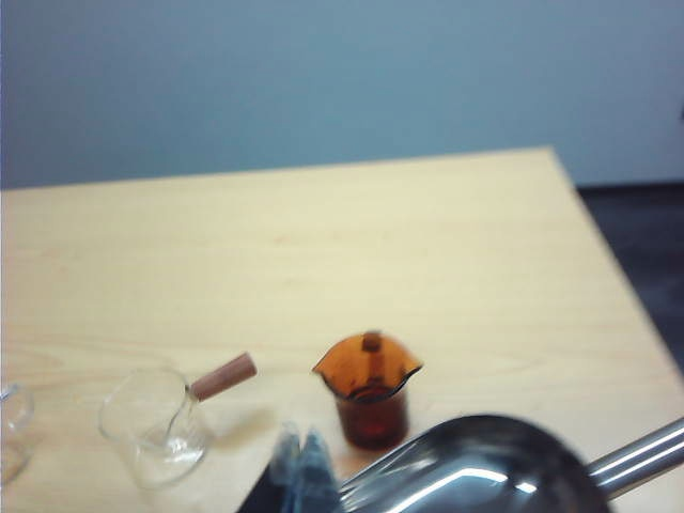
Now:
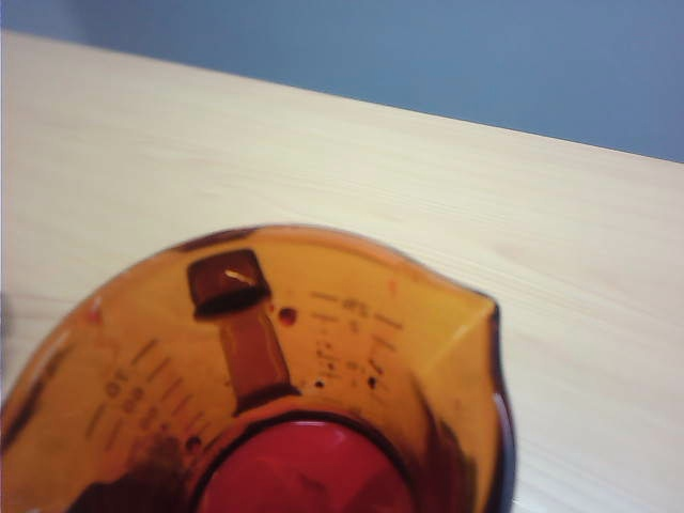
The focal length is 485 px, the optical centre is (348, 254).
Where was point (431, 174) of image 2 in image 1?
[223, 210]
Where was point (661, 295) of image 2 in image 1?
[364, 236]
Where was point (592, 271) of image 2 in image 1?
[326, 236]
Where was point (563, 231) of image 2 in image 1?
[309, 219]
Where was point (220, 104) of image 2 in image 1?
[55, 208]
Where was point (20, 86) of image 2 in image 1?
out of view
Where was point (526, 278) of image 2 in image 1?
[286, 251]
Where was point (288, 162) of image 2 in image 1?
[117, 232]
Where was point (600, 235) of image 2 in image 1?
[331, 215]
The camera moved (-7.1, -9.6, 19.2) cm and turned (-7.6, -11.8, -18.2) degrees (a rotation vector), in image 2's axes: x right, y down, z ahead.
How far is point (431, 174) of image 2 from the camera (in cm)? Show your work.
In image 1: (223, 210)
Lens distortion: small
With the camera's turn undone = (223, 210) rotated by (7.6, 11.8, 18.2) degrees = (352, 126)
Parallax in x = 352 − 431 = -79 px
Pixels from centre = 352 − 348 = 4 px
Depth = (focal length × move right − pixels from centre × move ahead) / parallax = (485 × (-7.1) − 4 × 19.2) / (-79) = (-3443.5 − 76.8) / (-79) = -3520.3 / (-79) = 44.6 cm
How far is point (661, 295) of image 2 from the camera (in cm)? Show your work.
In image 1: (364, 236)
Lens distortion: small
With the camera's turn undone = (364, 236) rotated by (7.6, 11.8, 18.2) degrees = (481, 193)
Parallax in x = 481 − 661 = -180 px
Pixels from centre = 481 − 348 = 133 px
Depth = (focal length × move right − pixels from centre × move ahead) / parallax = (485 × (-7.1) − 133 × 19.2) / (-180) = (-3443.5 − 2553.6) / (-180) = -5997.1 / (-180) = 33.3 cm
